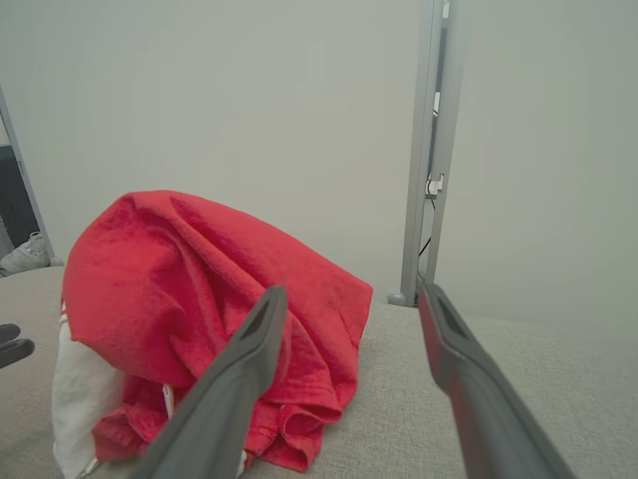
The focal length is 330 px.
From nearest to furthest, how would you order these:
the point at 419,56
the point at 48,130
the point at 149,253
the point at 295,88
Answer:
the point at 149,253
the point at 419,56
the point at 295,88
the point at 48,130

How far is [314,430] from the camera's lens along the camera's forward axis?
0.723 feet

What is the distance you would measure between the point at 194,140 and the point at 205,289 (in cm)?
59.6

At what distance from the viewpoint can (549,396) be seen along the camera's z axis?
0.806 feet

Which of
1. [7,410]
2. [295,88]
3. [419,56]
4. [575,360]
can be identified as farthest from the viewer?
[295,88]

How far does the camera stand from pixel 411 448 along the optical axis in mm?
207

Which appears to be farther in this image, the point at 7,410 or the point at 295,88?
the point at 295,88

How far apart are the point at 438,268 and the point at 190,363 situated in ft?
1.83

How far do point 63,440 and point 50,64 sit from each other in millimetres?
856

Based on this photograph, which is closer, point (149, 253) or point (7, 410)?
point (149, 253)

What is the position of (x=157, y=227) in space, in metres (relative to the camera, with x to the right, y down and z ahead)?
(-0.095, -0.007, 0.204)

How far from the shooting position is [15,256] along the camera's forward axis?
1.29m

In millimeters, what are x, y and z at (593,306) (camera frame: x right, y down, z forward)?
(528, 127, 576)

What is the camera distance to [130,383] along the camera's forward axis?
21.3cm

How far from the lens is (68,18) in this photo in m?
0.71

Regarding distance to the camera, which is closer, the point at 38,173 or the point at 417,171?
the point at 417,171

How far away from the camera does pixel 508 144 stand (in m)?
0.55

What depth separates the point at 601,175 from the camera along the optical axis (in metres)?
0.51

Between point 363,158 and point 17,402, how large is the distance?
56.3 cm

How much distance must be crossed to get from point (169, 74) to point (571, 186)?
772 millimetres

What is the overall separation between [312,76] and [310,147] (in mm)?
120

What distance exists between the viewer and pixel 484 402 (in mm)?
60

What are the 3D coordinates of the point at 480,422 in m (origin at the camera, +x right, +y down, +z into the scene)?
(0.031, 0.035, 0.058)
